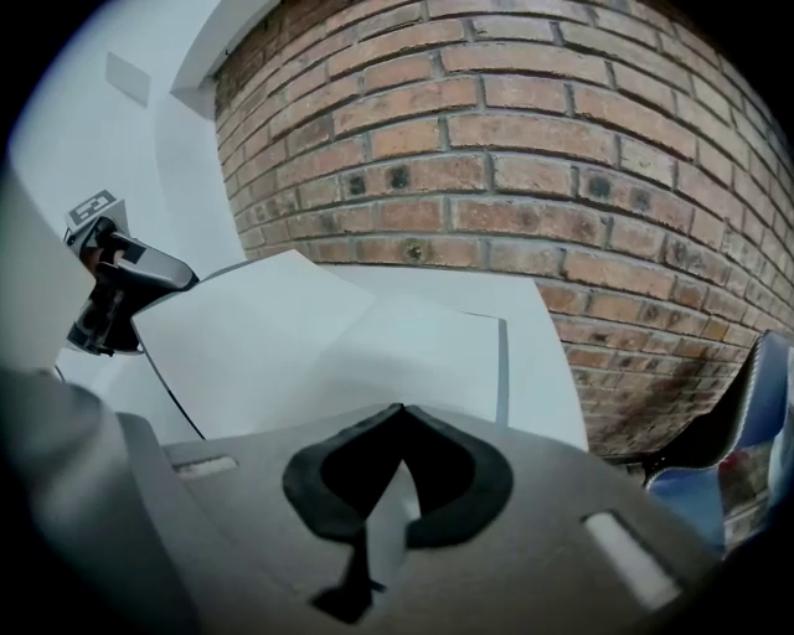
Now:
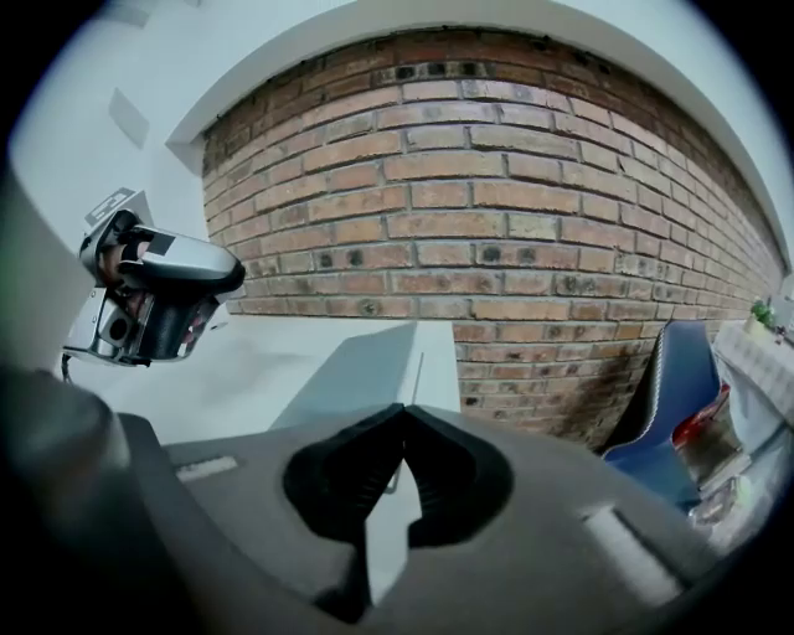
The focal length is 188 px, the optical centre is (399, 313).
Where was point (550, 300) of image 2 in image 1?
[656, 269]
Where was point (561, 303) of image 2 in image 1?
[666, 276]
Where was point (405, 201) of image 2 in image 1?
[475, 97]
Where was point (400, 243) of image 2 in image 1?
[467, 154]
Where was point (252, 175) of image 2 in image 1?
[266, 99]
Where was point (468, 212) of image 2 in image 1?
[568, 122]
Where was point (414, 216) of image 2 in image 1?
[490, 117]
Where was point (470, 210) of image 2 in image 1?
[571, 119]
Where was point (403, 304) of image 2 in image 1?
[466, 248]
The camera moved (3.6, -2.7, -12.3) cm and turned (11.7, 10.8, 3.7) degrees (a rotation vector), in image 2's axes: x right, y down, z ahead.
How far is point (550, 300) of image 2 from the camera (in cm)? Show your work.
Same point in image 1: (656, 269)
Lens distortion: too large to triangulate
Depth by eye ≈ 35.8 cm
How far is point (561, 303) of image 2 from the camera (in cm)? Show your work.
Same point in image 1: (666, 276)
Lens distortion: too large to triangulate
Depth by eye ≈ 35.4 cm
